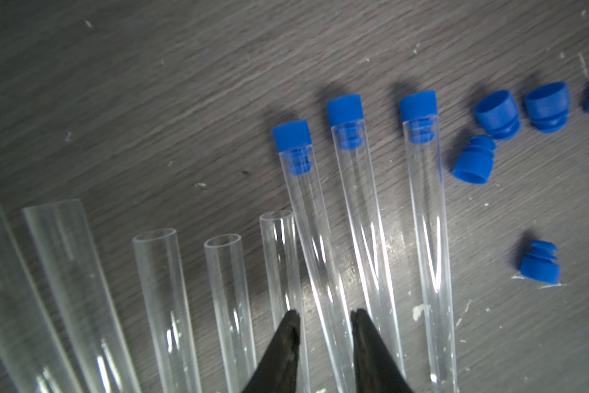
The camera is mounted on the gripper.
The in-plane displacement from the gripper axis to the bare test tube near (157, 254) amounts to 7.2 cm to the left and 2.2 cm up.
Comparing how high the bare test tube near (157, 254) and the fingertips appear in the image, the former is higher.
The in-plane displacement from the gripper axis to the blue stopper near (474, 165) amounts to 7.3 cm to the right and 5.3 cm up.
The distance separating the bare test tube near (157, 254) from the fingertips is 7.7 cm.
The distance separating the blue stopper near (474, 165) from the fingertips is 9.8 cm.
